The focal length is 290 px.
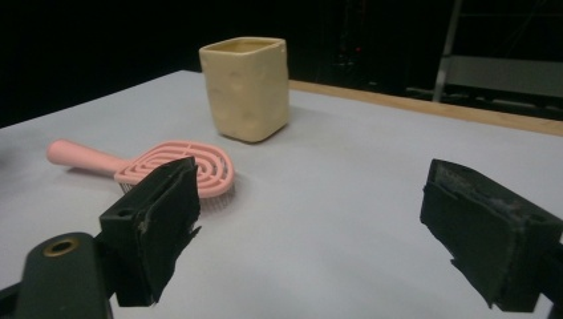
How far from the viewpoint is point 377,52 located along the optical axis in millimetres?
1763

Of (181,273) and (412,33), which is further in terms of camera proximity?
(412,33)

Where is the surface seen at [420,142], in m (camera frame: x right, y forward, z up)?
(0.162, 0.335, 0.019)

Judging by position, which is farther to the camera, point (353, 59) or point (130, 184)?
point (353, 59)

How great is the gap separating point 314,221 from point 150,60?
4.173 ft

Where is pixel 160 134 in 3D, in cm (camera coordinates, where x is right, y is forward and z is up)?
(-16.8, 40.1, 3.4)

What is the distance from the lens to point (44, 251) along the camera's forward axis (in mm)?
58

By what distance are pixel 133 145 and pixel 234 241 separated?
0.768ft

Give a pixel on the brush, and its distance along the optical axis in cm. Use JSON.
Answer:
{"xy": [177, 148], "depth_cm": 29.3}

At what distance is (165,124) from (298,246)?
1.002 ft

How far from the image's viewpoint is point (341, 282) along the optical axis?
0.634 ft

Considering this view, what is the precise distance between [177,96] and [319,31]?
123.8 centimetres

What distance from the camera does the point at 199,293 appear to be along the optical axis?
0.194 meters

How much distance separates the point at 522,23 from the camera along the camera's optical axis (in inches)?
50.24

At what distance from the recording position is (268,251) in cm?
21.9

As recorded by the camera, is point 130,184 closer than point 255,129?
Yes

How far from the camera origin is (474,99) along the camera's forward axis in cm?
174.2

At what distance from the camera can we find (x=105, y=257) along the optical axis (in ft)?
0.210
